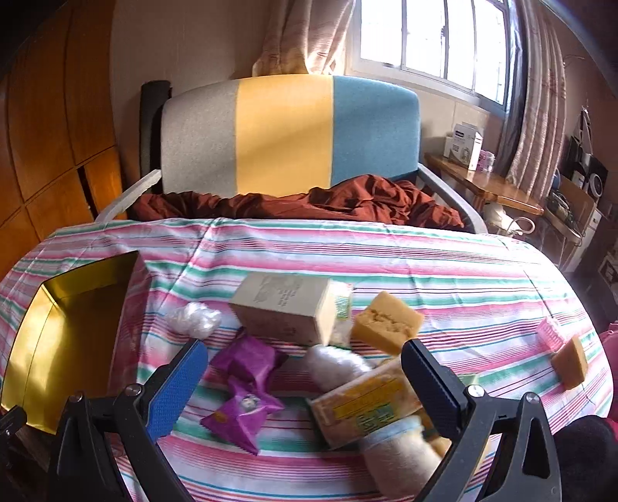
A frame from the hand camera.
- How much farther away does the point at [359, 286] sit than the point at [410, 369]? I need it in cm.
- Around 23.6 centimetres, I think.
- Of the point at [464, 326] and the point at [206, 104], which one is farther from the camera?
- The point at [206, 104] is further.
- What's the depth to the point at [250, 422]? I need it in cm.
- Approximately 16.3 centimetres.
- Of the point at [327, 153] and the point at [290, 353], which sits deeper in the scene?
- The point at [327, 153] is deeper.
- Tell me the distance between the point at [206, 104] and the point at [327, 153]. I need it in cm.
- roughly 55.4 centimetres
